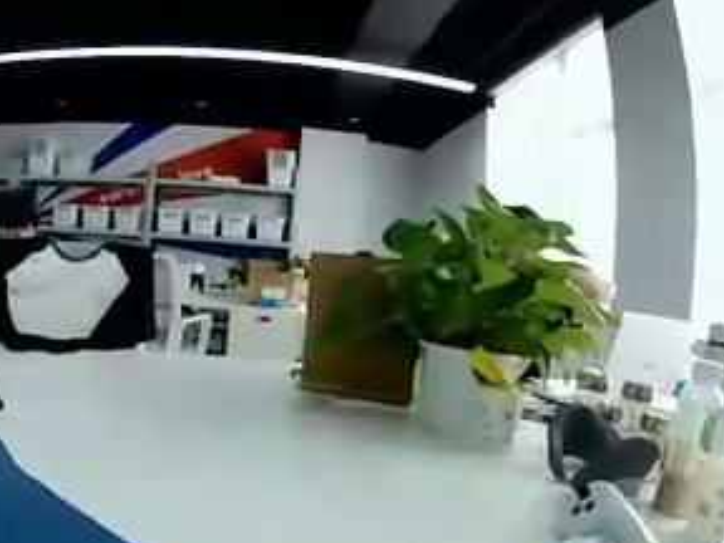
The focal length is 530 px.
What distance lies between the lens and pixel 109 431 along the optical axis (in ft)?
1.820

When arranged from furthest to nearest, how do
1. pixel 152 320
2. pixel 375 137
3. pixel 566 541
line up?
pixel 375 137 > pixel 152 320 > pixel 566 541

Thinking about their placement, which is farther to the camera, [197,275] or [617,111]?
[197,275]

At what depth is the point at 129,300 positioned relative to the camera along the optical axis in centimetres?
118.9

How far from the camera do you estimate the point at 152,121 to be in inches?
199.17

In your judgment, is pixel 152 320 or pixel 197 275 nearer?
pixel 152 320

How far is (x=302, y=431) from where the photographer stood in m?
0.682

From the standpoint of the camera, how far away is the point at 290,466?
0.544 meters

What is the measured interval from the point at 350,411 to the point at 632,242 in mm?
2262

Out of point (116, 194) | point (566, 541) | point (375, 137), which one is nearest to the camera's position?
point (566, 541)

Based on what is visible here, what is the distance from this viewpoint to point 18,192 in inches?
134.86

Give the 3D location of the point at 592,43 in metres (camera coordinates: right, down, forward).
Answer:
(1.513, -1.412, 2.881)

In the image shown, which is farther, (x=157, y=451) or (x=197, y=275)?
(x=197, y=275)

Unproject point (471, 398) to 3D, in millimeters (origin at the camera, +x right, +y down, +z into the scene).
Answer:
(159, 171, 723)

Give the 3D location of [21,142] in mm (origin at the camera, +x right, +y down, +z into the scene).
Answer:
(-3485, -1508, 4670)

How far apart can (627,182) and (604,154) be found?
12.13 inches

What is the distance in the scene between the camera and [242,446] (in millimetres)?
589

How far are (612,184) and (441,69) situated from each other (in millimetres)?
2067

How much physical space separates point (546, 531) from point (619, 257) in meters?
2.515

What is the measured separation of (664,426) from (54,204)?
547.5 cm

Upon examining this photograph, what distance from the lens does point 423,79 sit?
157.62 inches

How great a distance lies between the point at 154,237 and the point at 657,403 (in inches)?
193.96

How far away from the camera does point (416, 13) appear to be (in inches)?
131.40
